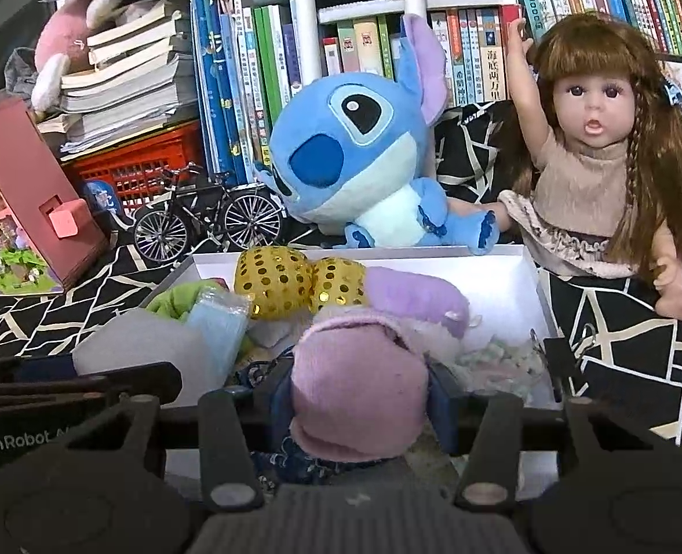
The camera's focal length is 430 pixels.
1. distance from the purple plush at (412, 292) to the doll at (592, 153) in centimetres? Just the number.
18.5
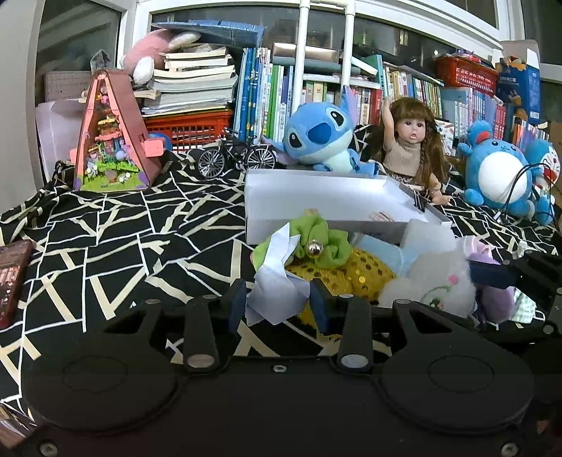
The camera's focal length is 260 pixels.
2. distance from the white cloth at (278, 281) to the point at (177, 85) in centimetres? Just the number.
52.2
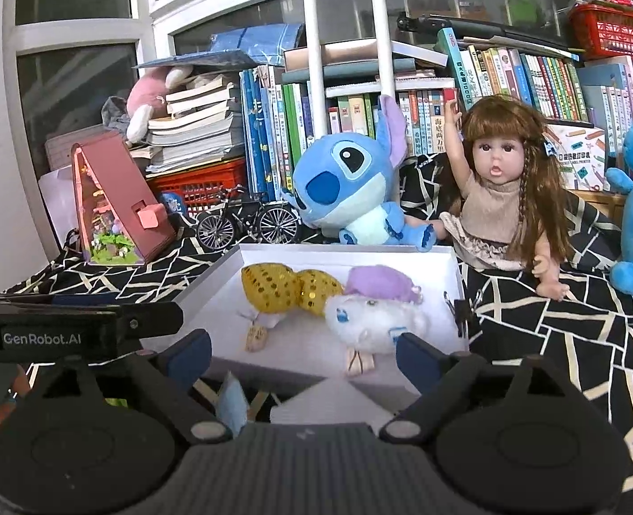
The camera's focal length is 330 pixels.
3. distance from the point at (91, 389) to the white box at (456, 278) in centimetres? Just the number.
34.6
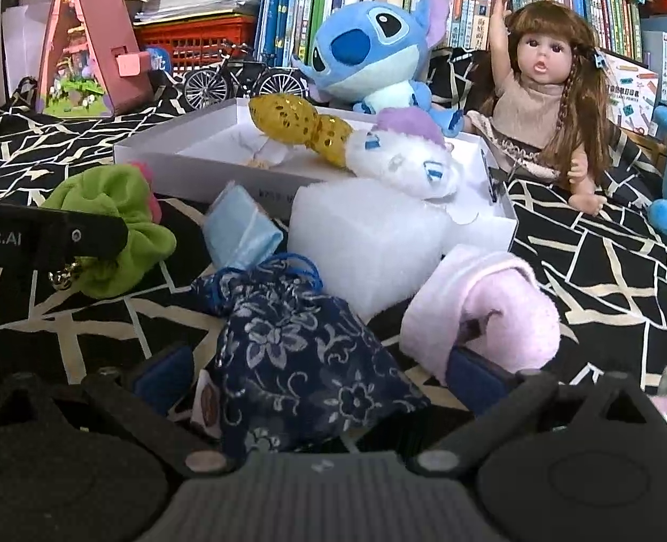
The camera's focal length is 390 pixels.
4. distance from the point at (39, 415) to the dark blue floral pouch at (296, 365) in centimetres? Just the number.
8.2
